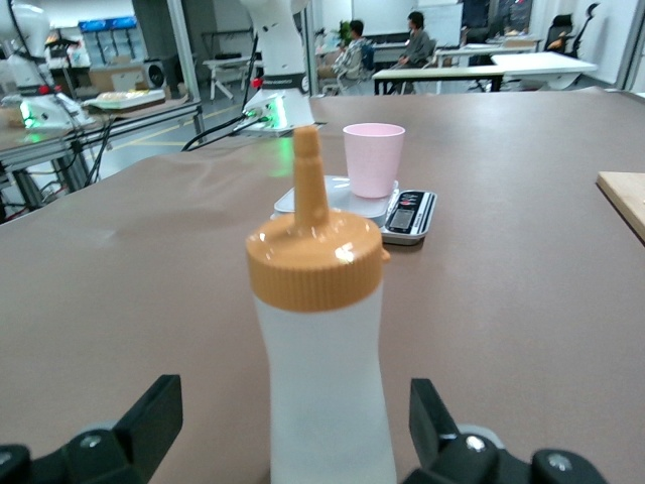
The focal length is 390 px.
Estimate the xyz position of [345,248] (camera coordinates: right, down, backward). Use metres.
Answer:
(0.007, 0.002, -0.133)

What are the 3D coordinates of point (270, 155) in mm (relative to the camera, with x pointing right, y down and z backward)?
(-121, -196, -870)

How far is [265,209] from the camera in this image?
0.593 m

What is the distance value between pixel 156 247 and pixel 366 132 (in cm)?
31.1

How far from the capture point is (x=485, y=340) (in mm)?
318

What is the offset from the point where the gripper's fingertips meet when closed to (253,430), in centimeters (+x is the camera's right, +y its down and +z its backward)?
(-3.6, 6.3, -9.2)

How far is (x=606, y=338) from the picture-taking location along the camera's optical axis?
312 mm

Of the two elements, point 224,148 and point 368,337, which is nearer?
point 368,337

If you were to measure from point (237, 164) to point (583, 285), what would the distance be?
0.653m

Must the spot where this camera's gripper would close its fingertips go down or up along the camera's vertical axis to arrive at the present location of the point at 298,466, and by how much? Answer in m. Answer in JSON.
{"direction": "down", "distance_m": 0.041}

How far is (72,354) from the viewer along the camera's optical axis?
1.085ft

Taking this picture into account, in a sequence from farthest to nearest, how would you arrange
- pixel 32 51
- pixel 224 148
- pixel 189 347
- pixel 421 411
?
pixel 32 51, pixel 224 148, pixel 189 347, pixel 421 411

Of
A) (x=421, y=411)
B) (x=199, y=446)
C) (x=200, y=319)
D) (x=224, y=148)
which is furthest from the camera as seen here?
(x=224, y=148)

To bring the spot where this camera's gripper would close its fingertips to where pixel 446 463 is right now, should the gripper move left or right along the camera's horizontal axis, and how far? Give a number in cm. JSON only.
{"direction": "right", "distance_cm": 4.1}

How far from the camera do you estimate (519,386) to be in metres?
0.274

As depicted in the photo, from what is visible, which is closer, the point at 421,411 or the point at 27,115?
the point at 421,411

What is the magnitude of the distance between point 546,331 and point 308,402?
25.3 cm

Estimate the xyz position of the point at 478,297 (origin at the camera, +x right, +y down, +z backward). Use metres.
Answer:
(0.145, 0.051, -0.368)

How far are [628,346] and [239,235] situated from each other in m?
0.422

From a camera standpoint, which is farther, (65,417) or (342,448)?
(65,417)

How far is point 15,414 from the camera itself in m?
0.278

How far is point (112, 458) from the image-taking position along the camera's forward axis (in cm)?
9.8

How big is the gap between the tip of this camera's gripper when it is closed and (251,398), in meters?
0.134

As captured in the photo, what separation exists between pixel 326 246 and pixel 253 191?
552 mm

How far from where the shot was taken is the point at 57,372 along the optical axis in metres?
0.312

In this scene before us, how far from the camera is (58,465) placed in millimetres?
99

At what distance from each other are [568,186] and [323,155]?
0.460m
